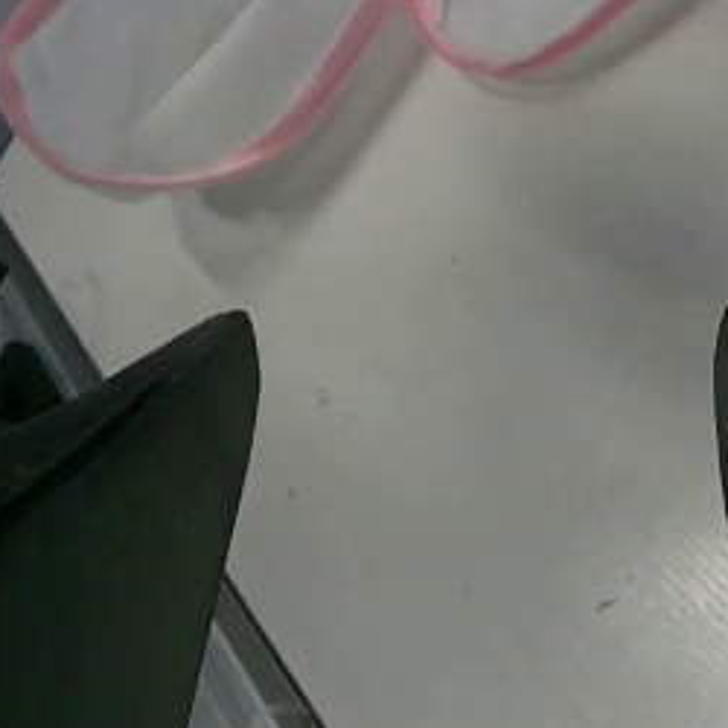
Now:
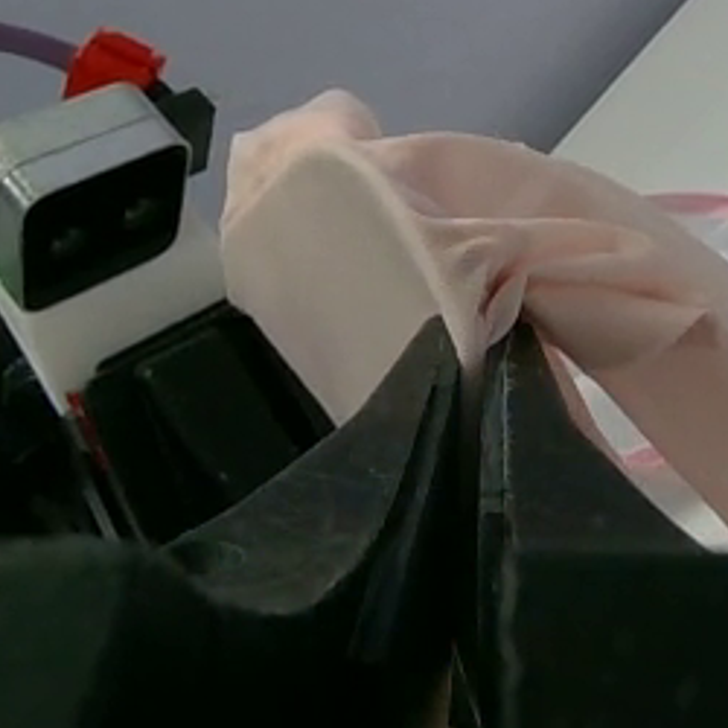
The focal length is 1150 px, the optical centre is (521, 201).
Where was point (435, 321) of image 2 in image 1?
moved
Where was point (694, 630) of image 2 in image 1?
on the gripper
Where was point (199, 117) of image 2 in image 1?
moved
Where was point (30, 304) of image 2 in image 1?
moved
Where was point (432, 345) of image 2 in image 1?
on the gripper
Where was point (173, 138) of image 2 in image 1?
moved
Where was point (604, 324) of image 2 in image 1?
moved
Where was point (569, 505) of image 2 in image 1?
on the gripper
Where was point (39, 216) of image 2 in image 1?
moved
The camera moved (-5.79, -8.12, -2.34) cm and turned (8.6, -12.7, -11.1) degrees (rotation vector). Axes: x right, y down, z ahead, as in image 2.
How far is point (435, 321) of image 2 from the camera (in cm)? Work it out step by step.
Match in image 1: it moved, so can't triangulate
Depth ~ 13.9 cm
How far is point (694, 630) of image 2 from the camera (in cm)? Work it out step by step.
Match in image 1: it moves with the camera, so can't triangulate
Depth ~ 3.2 cm
